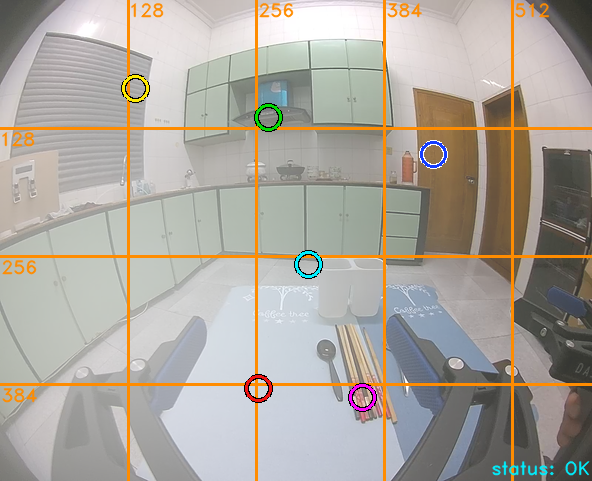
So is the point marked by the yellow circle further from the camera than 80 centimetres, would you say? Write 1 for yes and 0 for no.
1
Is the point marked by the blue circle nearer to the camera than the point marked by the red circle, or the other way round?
The point marked by the red circle.
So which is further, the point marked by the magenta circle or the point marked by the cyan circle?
The point marked by the cyan circle.
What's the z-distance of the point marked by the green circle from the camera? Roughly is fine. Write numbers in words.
Two hundred five centimetres.
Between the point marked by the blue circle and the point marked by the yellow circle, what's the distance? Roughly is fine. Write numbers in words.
Three hundred twenty-eight centimetres.
